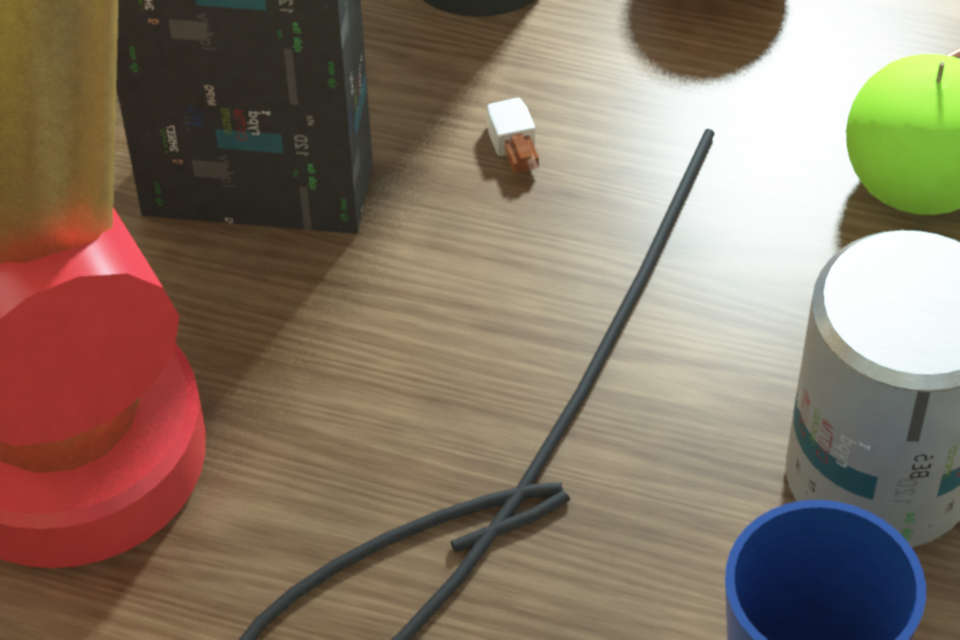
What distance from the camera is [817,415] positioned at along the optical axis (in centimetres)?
82.1

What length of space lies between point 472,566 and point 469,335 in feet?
0.382

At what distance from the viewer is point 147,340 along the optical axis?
795 millimetres

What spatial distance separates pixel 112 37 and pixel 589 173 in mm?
317

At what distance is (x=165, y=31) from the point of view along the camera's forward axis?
2.900 ft

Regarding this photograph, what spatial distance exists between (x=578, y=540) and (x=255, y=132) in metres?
0.217

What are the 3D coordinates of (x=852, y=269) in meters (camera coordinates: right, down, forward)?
(0.135, -0.018, 0.807)

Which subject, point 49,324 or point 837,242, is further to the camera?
point 837,242

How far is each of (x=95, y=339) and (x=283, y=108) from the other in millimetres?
169

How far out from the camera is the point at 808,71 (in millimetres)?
1026

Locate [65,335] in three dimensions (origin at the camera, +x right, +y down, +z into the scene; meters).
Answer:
(-0.143, 0.005, 0.770)

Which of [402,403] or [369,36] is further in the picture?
[369,36]

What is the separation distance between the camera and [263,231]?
969mm

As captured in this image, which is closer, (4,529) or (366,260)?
(4,529)

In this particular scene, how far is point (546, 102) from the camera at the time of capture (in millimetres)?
1016

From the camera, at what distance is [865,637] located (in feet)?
2.546

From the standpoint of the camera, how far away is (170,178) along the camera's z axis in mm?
952
